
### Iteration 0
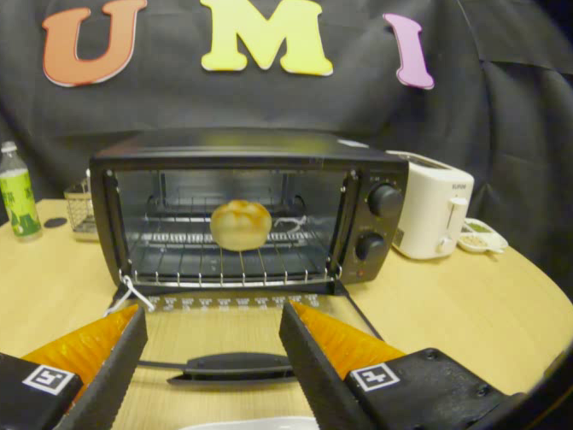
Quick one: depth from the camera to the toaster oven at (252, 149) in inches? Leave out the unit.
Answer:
10.0

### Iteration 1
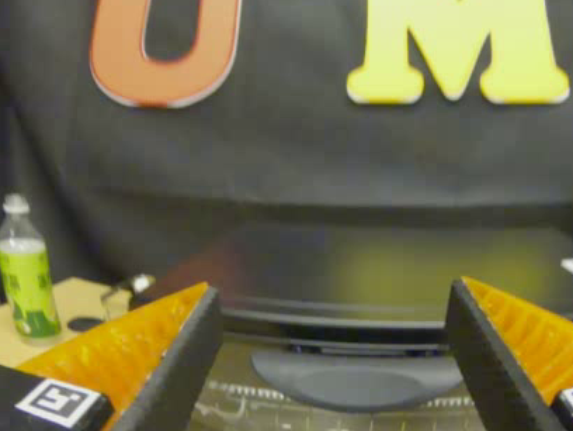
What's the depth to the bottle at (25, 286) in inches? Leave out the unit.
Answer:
18.4
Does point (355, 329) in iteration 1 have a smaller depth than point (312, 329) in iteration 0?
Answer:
No.
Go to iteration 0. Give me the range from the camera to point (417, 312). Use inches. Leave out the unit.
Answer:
12.8
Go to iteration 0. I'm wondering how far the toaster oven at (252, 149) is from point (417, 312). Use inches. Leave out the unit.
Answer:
12.3
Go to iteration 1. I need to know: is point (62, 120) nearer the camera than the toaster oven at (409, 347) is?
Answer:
No.
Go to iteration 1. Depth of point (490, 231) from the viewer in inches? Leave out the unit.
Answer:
15.9
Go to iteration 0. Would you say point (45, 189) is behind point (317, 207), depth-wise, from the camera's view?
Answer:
Yes.
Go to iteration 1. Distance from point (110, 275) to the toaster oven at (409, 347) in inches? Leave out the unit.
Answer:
25.1
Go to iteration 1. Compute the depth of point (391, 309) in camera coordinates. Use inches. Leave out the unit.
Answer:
10.0
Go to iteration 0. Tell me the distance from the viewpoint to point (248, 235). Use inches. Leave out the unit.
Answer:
11.5
